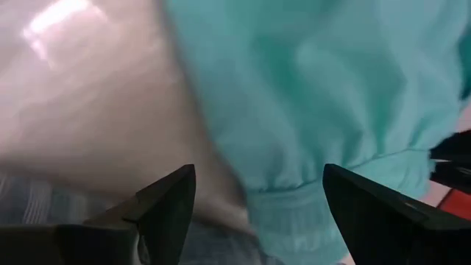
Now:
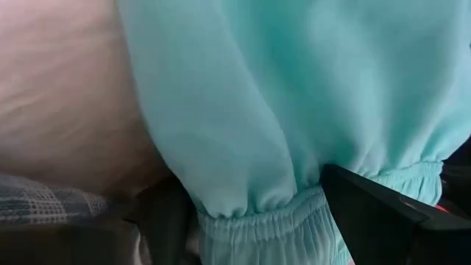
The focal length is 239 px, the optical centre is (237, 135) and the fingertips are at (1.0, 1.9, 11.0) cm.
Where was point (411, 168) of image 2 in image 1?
[400, 154]
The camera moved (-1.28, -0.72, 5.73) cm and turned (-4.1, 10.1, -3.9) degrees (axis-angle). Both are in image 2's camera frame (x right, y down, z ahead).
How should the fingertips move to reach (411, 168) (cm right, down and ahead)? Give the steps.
Match in image 1: (400, 154)
Lens distortion: small
With the camera's turn undone = (400, 154) rotated by (4.1, -10.1, 3.9) degrees = (343, 144)
Parallax in x = 343 − 411 = -68 px
Pixels from centre = 343 − 237 = 106 px
Depth = (focal length × move right − pixels from centre × move ahead) / parallax = (239 × (-1.28) − 106 × 5.73) / (-68) = (-305.92 − 607.38) / (-68) = -913.3 / (-68) = 13.4 cm
Right of the camera ≈ 9.9 cm
Down from the camera ≈ 1.9 cm
Offset = (right, down, depth) − fingertips = (9.9, 1.9, 13.4) − (1.0, 1.9, 11.0) = (8.9, 0.0, 2.4) cm
Between the fingers? no
